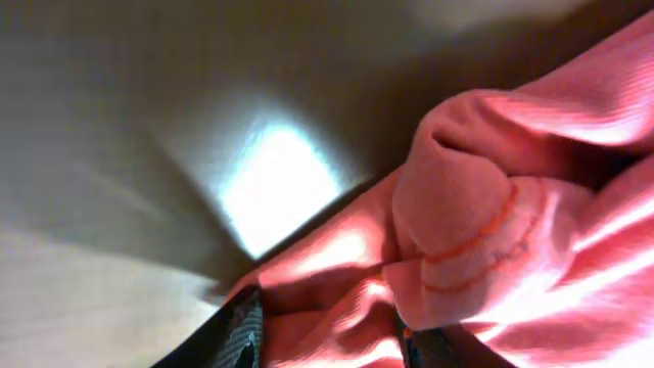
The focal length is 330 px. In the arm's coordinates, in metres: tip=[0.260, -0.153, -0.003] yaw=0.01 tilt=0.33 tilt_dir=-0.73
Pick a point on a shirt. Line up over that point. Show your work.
Shirt: at (491, 235)
Going straight down, the gripper lands at: (326, 301)
Error right in the picture: about 0.029 m
Error up in the picture: about 0.038 m
Picture right, in the arm's axes = (cos(yaw), sin(yaw)) = (cos(0.01), sin(0.01)) = (1.000, 0.010)
Picture up, in the arm's axes = (-sin(yaw), cos(yaw)) = (-0.010, 1.000)
Move = error right * picture right + error up * picture up = 0.029 * (1.000, 0.010) + 0.038 * (-0.010, 1.000) = (0.029, 0.038) m
Goal = tip + move = (0.260, -0.153) + (0.029, 0.038) = (0.289, -0.115) m
Distance to move = sqrt(0.029^2 + 0.038^2) = 0.048 m
Lined up before the move (within 0.02 m)? 0.048 >= 0.02, so no
